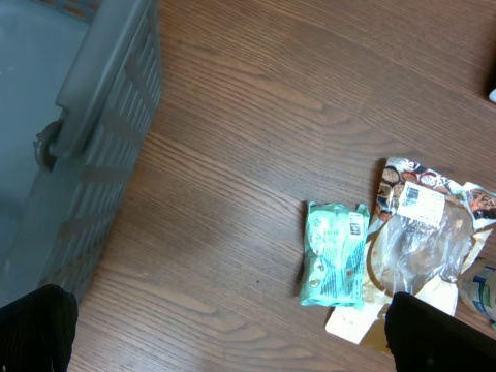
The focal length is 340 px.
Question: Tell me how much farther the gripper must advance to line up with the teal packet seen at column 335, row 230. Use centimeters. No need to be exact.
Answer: Estimated 26 centimeters.

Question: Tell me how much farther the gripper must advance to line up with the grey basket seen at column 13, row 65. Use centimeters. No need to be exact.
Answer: Estimated 33 centimeters.

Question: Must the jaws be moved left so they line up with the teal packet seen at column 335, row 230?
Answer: nope

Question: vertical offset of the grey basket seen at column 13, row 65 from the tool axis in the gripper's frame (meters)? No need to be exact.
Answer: Shift 0.03 meters up.

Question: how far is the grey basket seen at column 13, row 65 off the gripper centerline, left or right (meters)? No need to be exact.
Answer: Around 0.24 meters to the left.

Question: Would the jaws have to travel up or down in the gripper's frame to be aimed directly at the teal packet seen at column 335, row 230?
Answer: Move down.

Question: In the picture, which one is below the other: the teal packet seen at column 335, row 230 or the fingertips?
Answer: The fingertips appear below the teal packet seen at column 335, row 230 in the picture.

